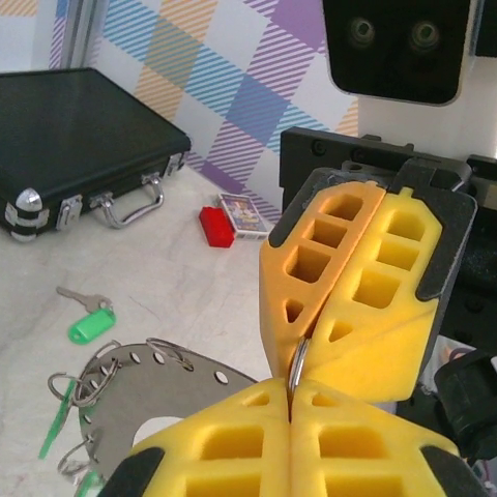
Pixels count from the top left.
> To shrink the gap between the red block near 220,233 and the green-tagged key near 101,320, which way in the picture should the red block near 220,233 be slid, right or left?
[A] right [B] left
B
> Which edge of the image, left or right, should be trimmed inward to remove the red block near 220,233 while keeping the green-tagged key near 101,320?
[A] left [B] right
B
